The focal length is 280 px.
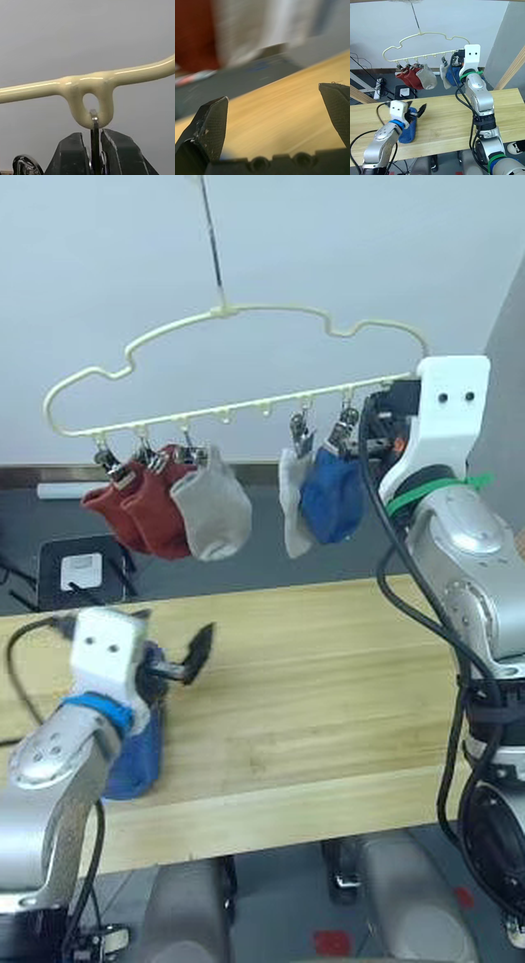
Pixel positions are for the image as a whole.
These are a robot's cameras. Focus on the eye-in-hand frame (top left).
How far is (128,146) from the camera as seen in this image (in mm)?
82

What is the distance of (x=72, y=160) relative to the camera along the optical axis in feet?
0.248

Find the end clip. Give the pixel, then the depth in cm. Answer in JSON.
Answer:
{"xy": [93, 148], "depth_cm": 9.2}

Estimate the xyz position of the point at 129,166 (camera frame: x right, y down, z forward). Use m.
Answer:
(0.011, 0.021, 0.073)

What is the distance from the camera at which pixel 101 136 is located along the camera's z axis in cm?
9.2

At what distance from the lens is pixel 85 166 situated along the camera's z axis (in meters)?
0.074

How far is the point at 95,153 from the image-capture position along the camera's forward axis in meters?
0.092

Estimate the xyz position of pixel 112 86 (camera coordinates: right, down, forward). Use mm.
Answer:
(9, 0, 98)

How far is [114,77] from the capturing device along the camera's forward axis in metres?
0.098

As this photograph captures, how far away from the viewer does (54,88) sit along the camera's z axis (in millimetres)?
101

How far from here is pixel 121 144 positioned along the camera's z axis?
0.084 m
